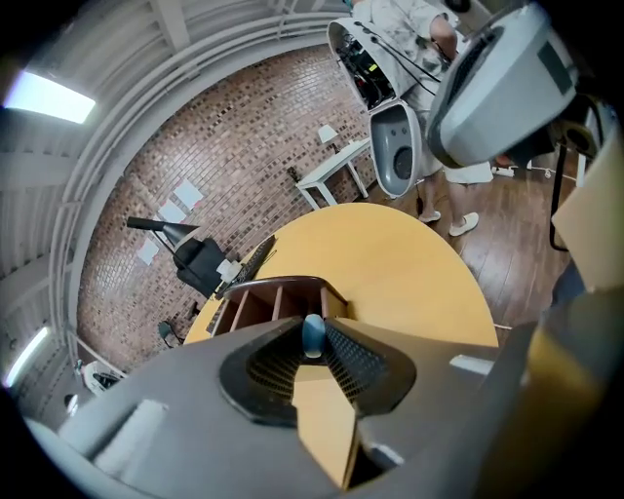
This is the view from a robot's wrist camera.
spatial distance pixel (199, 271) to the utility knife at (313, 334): 155 cm
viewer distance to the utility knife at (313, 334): 11 cm
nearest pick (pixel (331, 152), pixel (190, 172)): pixel (190, 172)
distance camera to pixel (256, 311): 19 cm
